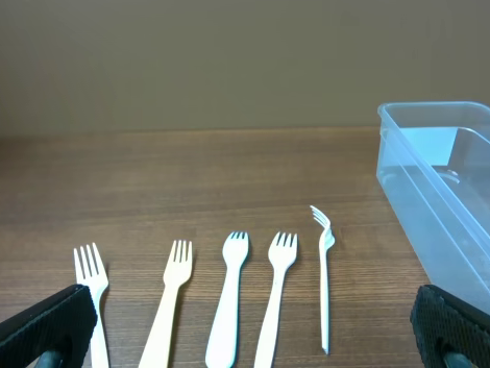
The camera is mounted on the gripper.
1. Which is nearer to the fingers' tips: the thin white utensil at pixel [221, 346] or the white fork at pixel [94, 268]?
thin white utensil
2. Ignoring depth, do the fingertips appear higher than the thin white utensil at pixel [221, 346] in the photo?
yes
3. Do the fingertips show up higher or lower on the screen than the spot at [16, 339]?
higher
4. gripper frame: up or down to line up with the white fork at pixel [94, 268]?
down
